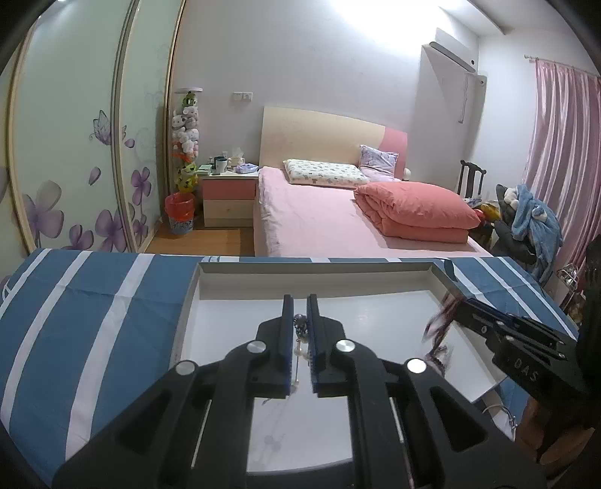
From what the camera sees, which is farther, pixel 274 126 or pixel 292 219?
pixel 274 126

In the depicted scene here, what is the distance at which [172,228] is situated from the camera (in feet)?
5.464

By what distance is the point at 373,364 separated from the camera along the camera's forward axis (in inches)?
2.65

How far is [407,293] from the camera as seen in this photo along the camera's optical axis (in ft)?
0.949

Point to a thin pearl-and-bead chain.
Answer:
(299, 339)

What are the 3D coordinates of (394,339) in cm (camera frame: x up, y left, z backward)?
(-10.2, -10.2, -21.9)

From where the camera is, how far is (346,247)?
39.71 inches

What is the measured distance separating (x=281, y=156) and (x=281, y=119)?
1.111 feet

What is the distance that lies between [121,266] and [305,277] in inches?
10.21

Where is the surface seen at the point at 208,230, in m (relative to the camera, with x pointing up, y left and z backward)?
(0.122, 0.760, -1.808)

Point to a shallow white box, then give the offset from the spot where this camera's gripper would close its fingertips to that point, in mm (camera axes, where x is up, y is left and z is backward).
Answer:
(240, 265), offset (12, 66, -122)

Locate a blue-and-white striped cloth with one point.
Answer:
[94,301]

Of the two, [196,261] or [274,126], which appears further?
[274,126]

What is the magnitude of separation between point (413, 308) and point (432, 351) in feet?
0.239

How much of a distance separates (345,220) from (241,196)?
911 mm

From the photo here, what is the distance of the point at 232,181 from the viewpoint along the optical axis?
1688 millimetres

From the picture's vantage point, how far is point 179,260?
288mm

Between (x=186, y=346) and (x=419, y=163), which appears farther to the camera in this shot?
(x=419, y=163)

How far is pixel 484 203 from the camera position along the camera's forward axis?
176.5cm

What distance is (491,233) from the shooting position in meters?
1.761
